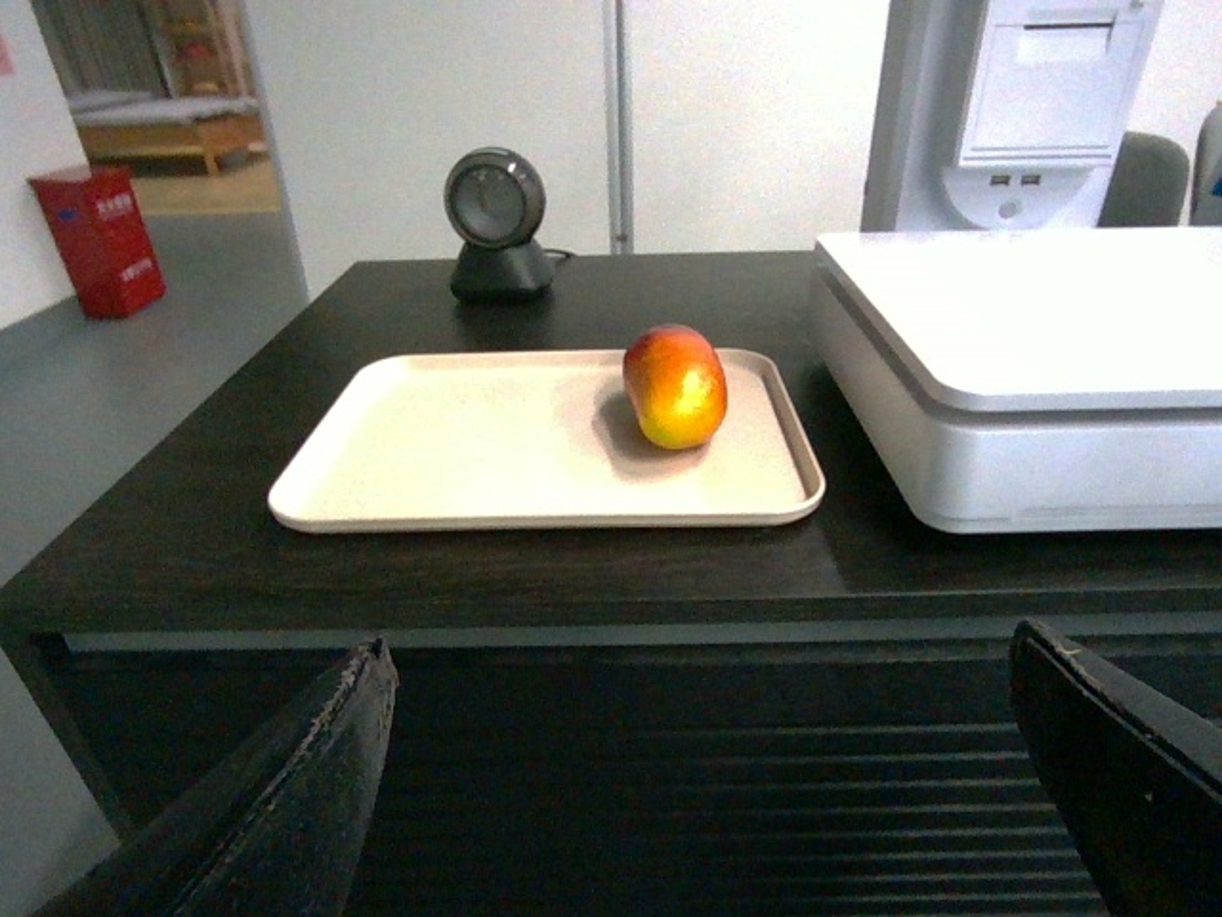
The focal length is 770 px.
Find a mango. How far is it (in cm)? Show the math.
Position in the image: (673, 383)
Opposite edges: (631, 402), (725, 371)
Span in the image = √((725 - 631)² + (402 - 371)²) = 99 px
True span ≈ 5.9 cm
Depth = focal length · true span / span in the image = 770 · 5.9 / 99 = 45.9 cm
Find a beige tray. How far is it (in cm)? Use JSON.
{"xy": [480, 449], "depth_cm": 47.4}
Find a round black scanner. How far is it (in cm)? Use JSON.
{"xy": [499, 218], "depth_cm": 70.2}
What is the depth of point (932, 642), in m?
0.36
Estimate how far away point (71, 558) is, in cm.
39.1
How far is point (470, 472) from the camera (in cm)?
45.1
